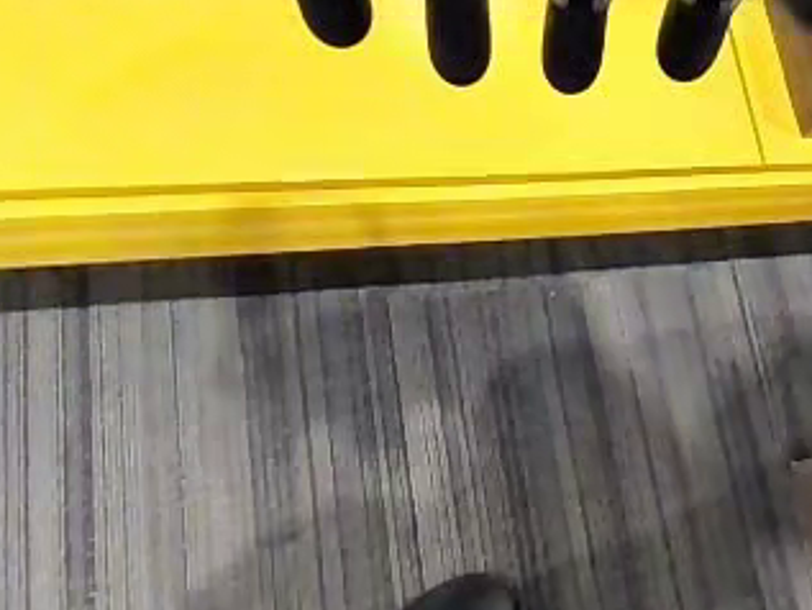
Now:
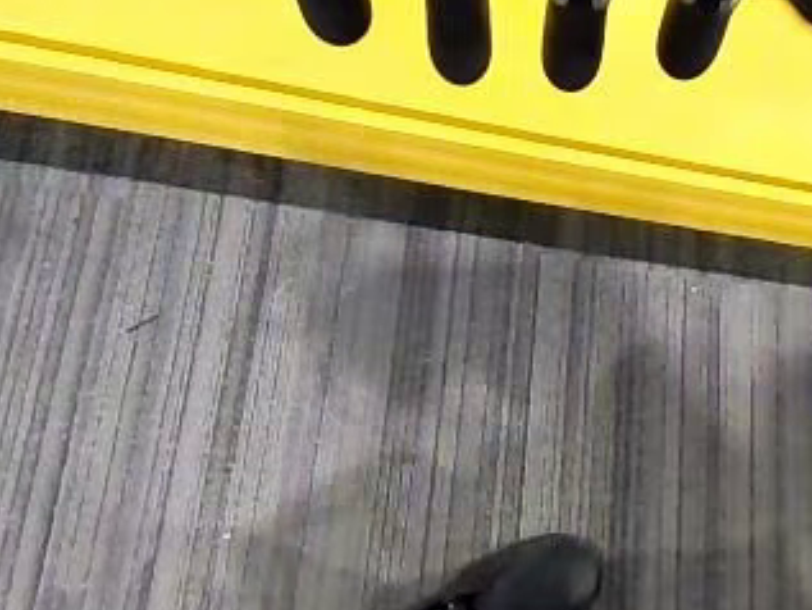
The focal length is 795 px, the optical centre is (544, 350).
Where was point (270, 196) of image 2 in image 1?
[77, 301]
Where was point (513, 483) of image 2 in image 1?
[407, 535]
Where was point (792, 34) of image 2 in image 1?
hidden
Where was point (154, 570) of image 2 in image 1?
out of view
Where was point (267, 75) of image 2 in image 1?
[0, 180]
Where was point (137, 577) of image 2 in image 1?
out of view
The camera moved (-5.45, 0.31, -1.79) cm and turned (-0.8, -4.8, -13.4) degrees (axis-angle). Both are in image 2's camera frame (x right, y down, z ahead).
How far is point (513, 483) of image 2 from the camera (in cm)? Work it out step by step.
Match in image 1: (407, 535)
Lens distortion: small
Without the rotation = (407, 535) rotated by (0.8, 4.8, 13.4) degrees = (437, 493)
Disparity in x = 437 - 513 = -76 px
Pixels from centre = 437 - 544 = -107 px
Depth = (focal length * move right - pixels from centre * move ahead) / disparity = (795 * (-5.45) - (-107) * (-1.79)) / (-76) = (-4332.75 - 191.53) / (-76) = -4524.28 / (-76) = 59.5 cm
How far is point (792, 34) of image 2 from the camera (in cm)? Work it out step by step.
Match in image 1: hidden, so can't triangulate
Estimated depth ~ 47.5 cm
